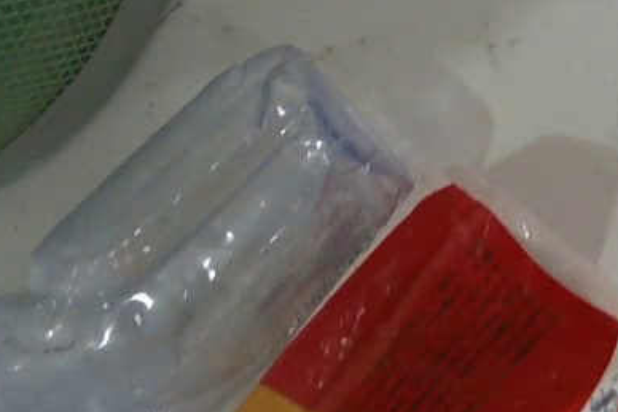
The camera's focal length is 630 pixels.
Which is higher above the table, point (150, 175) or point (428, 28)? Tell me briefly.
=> Point (150, 175) is higher.
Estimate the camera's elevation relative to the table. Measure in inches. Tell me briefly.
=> The camera is at 6.3 inches.
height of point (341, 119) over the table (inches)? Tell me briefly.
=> It's 1.4 inches up.
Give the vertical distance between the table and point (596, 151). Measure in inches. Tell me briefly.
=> It's 0.0 inches up.
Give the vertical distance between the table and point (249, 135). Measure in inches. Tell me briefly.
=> It's 1.6 inches up.
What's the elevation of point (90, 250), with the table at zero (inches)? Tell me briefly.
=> It's 1.8 inches up.
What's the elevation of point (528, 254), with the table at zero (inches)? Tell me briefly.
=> It's 2.3 inches up.
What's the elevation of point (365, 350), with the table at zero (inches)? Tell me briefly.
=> Its height is 2.2 inches.
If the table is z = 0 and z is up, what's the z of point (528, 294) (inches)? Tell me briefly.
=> Its height is 2.3 inches.
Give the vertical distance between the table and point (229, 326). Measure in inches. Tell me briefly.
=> It's 1.3 inches up.
